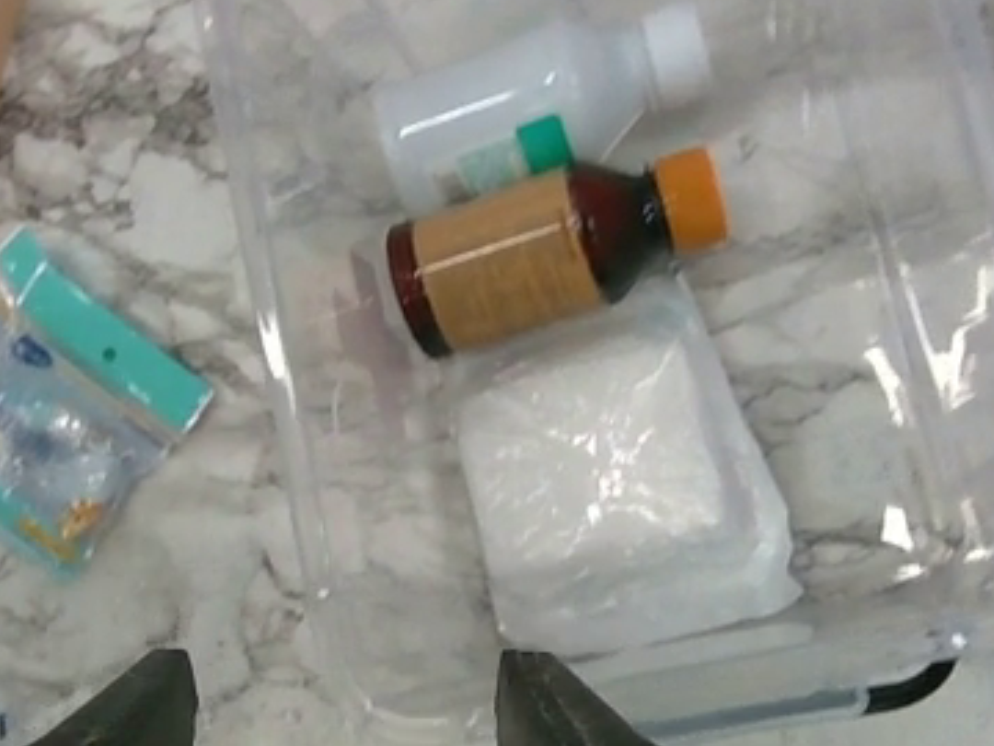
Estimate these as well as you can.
- I'm curious how long the brown bottle at (545, 252) is.
[A] 97 mm
[B] 167 mm
- [A]
- Quick one: is the brown bottle at (545, 252) under 70 mm wide?
[A] No
[B] Yes
- [B]
- Can I get the width of the white bottle at (495, 117)?
[A] 27 mm
[B] 39 mm
- [B]
- length the white bottle at (495, 117) please
[A] 217 mm
[B] 99 mm
- [B]
